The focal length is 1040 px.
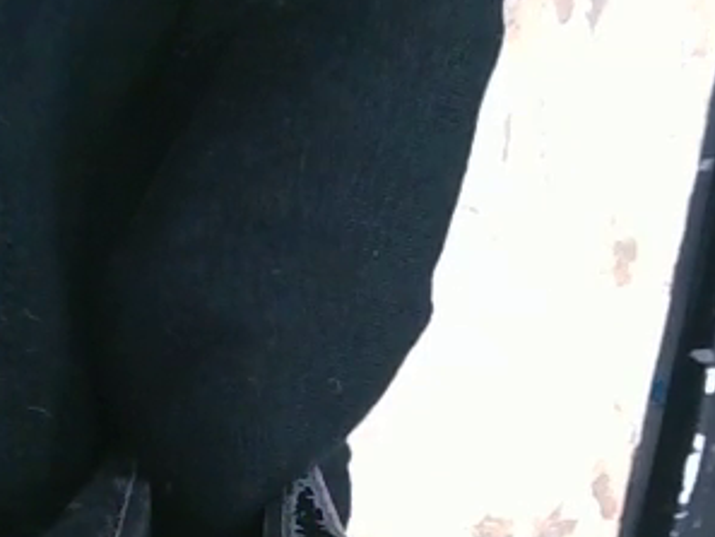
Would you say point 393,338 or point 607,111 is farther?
point 607,111

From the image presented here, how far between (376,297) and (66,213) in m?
0.041

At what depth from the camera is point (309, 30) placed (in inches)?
4.98

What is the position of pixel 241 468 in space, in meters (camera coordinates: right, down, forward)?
(-0.014, 0.023, 0.118)

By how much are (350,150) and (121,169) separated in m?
0.033

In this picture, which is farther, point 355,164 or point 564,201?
point 564,201

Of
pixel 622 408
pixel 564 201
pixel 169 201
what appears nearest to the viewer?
pixel 169 201

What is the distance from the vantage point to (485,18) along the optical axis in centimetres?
13.3

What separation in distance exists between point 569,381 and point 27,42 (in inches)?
6.12

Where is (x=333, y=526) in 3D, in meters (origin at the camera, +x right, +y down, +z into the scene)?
(-0.003, 0.027, 0.108)

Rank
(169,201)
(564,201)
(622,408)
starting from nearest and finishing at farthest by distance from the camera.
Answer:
(169,201) < (564,201) < (622,408)

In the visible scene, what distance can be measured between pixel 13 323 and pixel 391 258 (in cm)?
4.7

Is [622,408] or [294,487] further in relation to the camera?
[622,408]

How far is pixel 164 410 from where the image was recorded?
119mm

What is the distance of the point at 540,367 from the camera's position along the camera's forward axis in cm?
23.4

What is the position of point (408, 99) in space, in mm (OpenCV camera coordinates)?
(6, -20, 128)

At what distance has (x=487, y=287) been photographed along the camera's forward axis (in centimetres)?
21.9

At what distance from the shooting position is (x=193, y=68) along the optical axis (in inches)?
5.40

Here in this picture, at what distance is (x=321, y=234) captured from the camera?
0.123 m

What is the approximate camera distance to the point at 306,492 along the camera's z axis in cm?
11.8

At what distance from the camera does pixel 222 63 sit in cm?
13.0

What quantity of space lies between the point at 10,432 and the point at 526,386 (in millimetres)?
133
